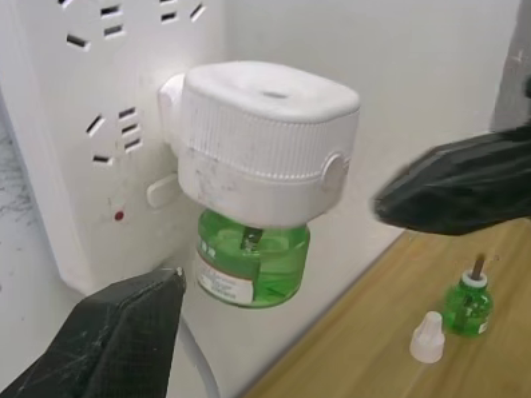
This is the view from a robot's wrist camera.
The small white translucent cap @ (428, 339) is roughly 25 millimeters across.
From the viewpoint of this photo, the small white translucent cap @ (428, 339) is 416 millimeters away.
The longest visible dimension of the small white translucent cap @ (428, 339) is 41 millimeters.
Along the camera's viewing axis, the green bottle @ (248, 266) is 198 millimeters out.
